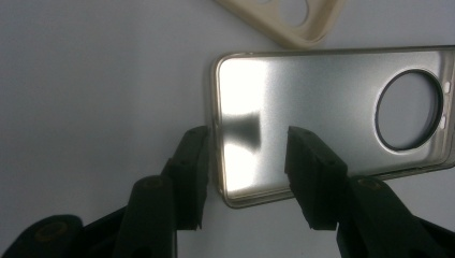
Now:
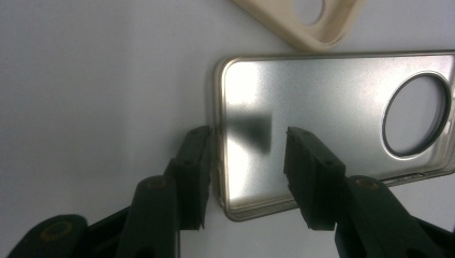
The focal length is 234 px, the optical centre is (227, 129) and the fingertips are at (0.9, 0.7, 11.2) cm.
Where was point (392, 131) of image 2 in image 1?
[386, 126]
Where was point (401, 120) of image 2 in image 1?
[394, 115]
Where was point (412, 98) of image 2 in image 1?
[403, 93]
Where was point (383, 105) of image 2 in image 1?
[374, 101]
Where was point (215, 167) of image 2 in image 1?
[213, 164]
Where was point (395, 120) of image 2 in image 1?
[388, 115]
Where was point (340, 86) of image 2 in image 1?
[330, 82]
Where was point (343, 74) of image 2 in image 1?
[332, 70]
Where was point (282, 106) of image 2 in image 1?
[275, 101]
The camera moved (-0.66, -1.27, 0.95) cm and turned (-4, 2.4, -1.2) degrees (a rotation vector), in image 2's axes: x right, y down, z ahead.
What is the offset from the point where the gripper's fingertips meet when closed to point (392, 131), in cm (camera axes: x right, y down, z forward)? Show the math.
Same point in image 1: (386, 126)
Lens distortion: small
Without the rotation = (386, 126) rotated by (4, -2.4, 1.2) degrees = (373, 113)
Disparity in x = 373 - 392 = -19 px
Pixels from centre = 373 - 227 = 146 px
Depth = (focal length * move right - pixels from centre * move ahead) / disparity = (234 * (-0.66) - 146 * 0.95) / (-19) = (-154.44 - 138.7) / (-19) = -293.14 / (-19) = 15.4 cm
Right of the camera ≈ 11.0 cm
Down from the camera ≈ 0.2 cm
From the fingertips = (right, down, depth) - fingertips = (11.0, 0.2, 15.4) - (0.9, 0.7, 11.2) = (10.1, -0.5, 4.2) cm
Between the fingers? no
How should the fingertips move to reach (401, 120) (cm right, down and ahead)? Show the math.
Same point in image 1: (394, 115)
Lens distortion: small
Without the rotation = (394, 115) rotated by (4, -2.4, 1.2) degrees = (381, 102)
Disparity in x = 381 - 401 = -20 px
Pixels from centre = 381 - 227 = 154 px
Depth = (focal length * move right - pixels from centre * move ahead) / disparity = (234 * (-0.66) - 154 * 0.95) / (-20) = (-154.44 - 146.3) / (-20) = -300.74 / (-20) = 15.0 cm
Right of the camera ≈ 11.3 cm
Down from the camera ≈ -0.5 cm
From the fingertips = (right, down, depth) - fingertips = (11.3, -0.5, 15.0) - (0.9, 0.7, 11.2) = (10.4, -1.2, 3.8) cm
Between the fingers? no
